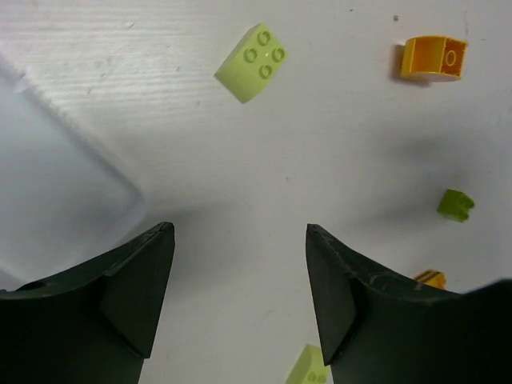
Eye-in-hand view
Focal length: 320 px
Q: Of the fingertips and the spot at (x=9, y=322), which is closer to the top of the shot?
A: The fingertips are nearer the top of the shot than the spot at (x=9, y=322).
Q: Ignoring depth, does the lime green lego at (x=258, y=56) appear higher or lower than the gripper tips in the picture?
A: In the picture, the lime green lego at (x=258, y=56) appears higher than the gripper tips.
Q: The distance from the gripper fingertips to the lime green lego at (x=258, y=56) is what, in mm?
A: My estimate: 142 mm.
